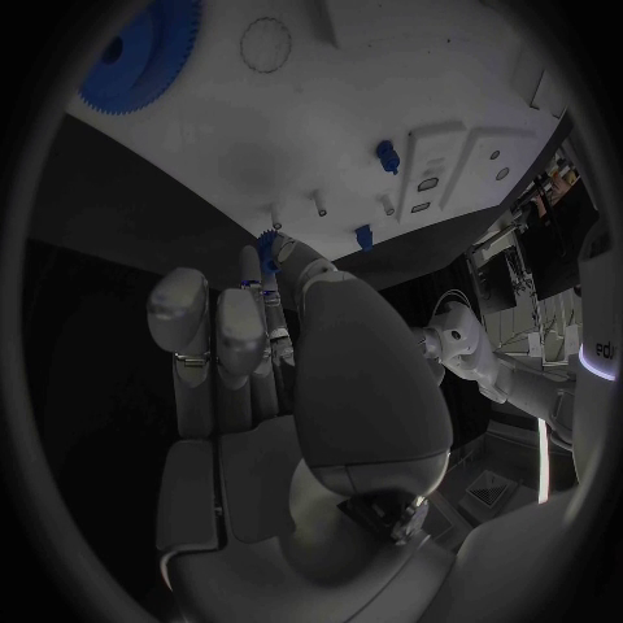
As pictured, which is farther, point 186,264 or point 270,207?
point 186,264

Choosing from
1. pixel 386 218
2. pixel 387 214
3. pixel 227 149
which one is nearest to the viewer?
pixel 227 149

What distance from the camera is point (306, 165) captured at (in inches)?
4.36

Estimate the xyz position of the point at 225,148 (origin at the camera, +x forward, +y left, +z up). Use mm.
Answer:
(82, 50, 80)

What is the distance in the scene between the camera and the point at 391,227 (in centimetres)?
21.6

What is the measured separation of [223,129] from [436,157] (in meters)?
0.164

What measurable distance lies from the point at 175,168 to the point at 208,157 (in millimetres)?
23

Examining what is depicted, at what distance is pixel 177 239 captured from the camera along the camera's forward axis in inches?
5.48

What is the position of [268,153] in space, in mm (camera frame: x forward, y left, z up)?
(95, 26, 83)

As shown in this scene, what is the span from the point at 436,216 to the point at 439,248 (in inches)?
6.83

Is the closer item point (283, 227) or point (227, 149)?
point (227, 149)

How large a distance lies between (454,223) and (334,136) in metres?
0.282

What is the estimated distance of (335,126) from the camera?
0.085 m

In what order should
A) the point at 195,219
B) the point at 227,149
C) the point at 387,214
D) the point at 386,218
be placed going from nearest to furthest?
the point at 227,149
the point at 195,219
the point at 387,214
the point at 386,218

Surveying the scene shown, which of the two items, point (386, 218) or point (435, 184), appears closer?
point (435, 184)

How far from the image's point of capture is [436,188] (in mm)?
140

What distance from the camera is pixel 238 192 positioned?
116 mm

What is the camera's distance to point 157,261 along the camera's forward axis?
0.501 ft

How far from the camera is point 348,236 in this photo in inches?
8.62

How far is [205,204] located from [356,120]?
0.400ft

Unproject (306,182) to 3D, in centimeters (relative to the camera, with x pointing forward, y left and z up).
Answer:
(12.5, 0.0, 8.3)

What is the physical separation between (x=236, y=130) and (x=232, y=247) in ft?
0.395

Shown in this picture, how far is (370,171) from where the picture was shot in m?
0.125
